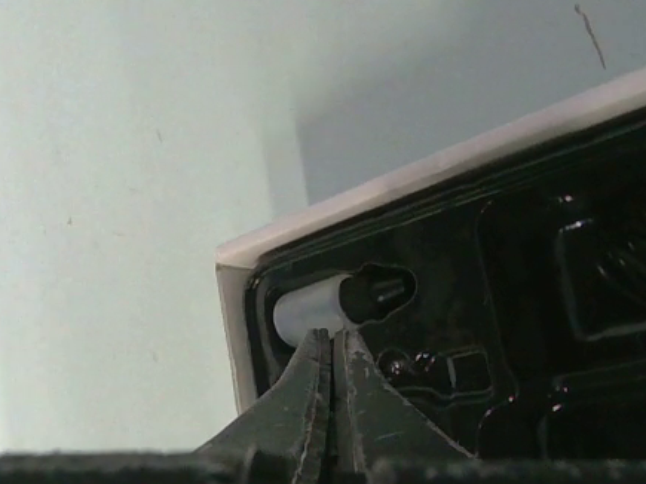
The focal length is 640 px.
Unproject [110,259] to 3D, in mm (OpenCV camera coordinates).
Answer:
(-130, 11, 392)

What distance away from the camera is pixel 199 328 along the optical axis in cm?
33.5

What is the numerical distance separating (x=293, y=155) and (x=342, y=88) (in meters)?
0.039

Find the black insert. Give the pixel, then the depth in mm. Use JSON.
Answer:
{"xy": [594, 254], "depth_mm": 193}

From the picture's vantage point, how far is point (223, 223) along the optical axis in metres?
0.330

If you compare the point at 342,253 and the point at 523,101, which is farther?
the point at 523,101

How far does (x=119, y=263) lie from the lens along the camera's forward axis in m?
0.387

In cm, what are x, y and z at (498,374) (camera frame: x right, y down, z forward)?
(4.9, 3.7, 17.6)

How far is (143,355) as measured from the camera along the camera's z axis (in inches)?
14.37

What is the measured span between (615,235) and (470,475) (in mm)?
173

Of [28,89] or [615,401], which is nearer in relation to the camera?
[615,401]

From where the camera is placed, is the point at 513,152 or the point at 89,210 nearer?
the point at 513,152

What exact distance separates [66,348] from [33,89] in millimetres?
192

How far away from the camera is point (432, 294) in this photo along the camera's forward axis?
18.9cm

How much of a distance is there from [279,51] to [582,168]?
0.188 m

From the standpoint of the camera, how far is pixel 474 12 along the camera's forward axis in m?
0.247

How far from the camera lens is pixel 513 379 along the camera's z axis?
0.173 metres

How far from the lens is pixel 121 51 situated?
15.80 inches
